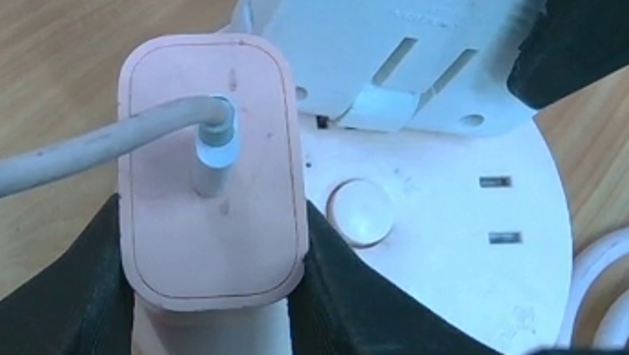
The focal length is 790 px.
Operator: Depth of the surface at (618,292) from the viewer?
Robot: 23 cm
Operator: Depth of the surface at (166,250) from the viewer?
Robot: 11 cm
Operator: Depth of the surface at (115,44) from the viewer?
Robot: 19 cm
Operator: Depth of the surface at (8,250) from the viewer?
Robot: 17 cm
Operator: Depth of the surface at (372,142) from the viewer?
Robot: 18 cm
